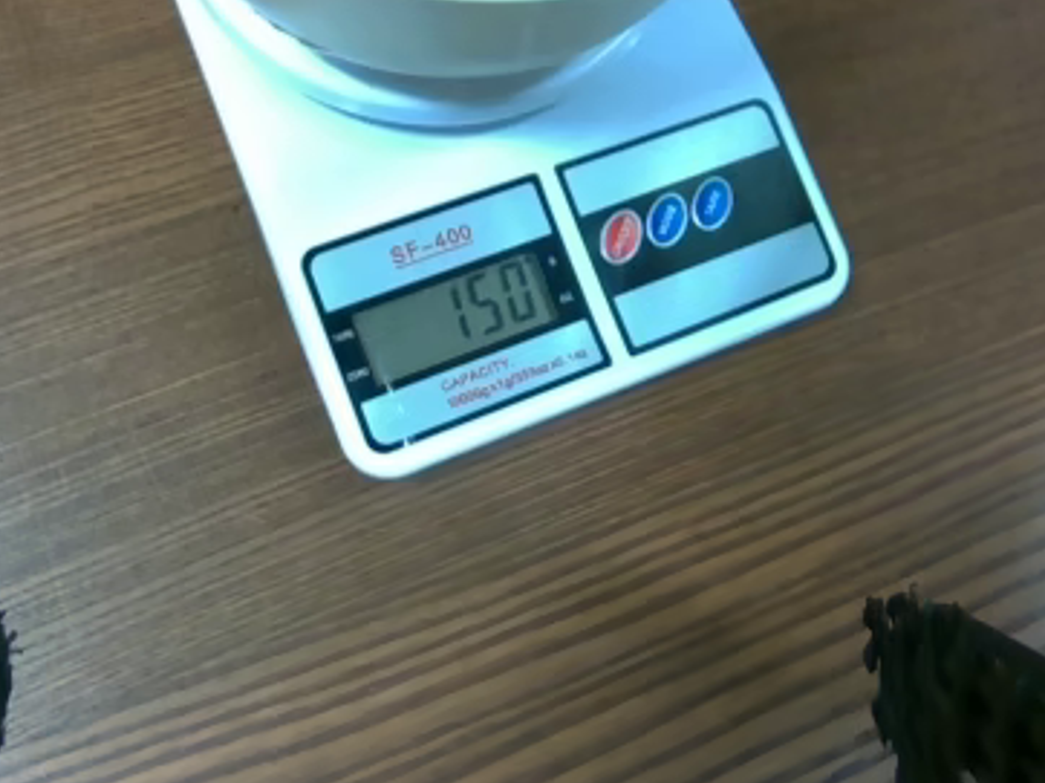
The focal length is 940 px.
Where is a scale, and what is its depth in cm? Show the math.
Pixel: (549, 232)
Edge pixels: (256, 212), (740, 24)
Size in the image = sqrt((740 - 256)^2 + (212 - 24)^2) = 519 px
Actual size ≈ 15.0 cm
Distance = focal length * actual size / size in the image = 940 * 15.0 / 519 = 27.2 cm
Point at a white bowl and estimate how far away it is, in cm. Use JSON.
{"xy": [414, 30], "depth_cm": 18.6}
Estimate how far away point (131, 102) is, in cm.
27.0
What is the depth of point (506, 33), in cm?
18.7
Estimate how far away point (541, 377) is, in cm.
24.5
